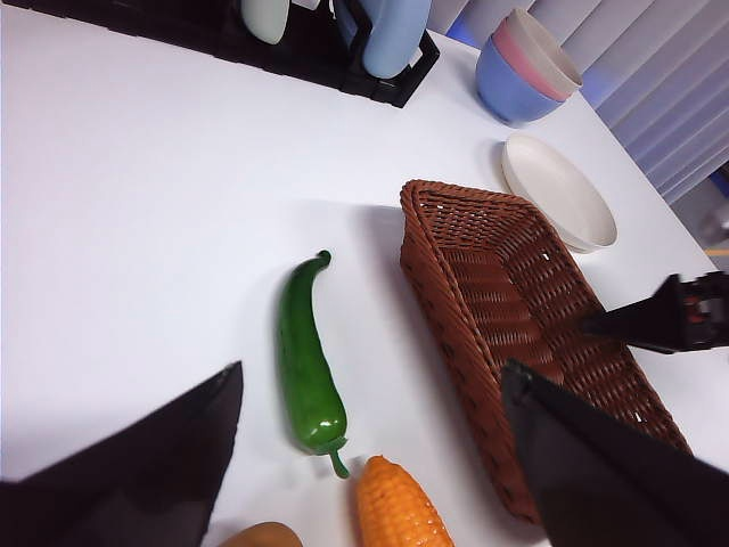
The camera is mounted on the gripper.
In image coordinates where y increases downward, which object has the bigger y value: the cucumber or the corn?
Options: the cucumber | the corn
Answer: the corn
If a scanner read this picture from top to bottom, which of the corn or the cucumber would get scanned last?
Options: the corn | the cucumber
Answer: the corn
